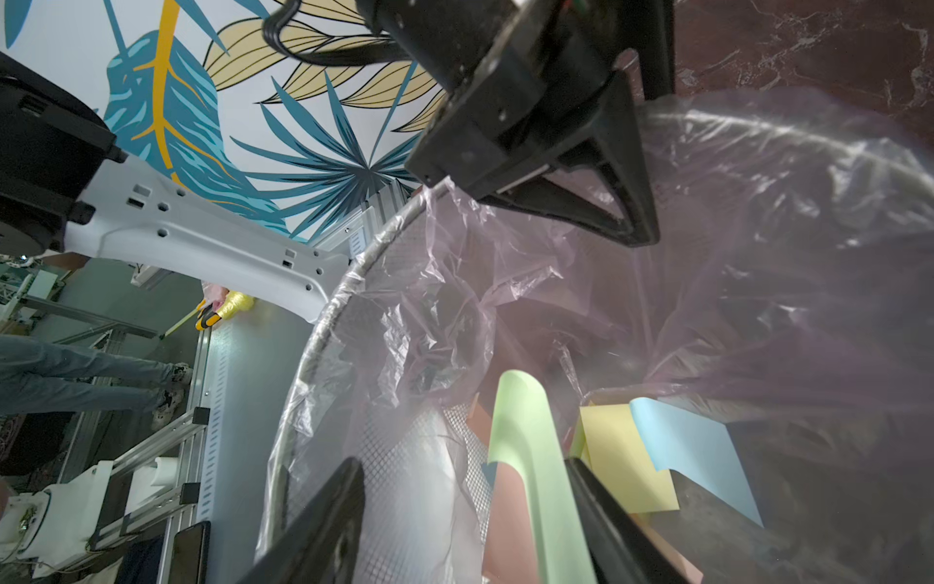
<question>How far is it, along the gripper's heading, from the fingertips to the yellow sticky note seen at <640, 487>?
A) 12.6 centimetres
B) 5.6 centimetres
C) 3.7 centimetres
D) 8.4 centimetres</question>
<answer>D)</answer>
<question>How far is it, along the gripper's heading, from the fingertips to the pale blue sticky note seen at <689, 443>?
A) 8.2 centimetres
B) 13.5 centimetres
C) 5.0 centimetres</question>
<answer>A)</answer>
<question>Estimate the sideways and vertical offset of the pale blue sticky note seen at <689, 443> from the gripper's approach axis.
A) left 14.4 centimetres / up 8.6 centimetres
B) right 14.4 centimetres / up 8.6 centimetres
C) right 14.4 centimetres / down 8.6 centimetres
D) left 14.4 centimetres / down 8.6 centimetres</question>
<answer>C)</answer>
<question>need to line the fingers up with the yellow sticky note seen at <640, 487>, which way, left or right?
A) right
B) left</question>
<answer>A)</answer>
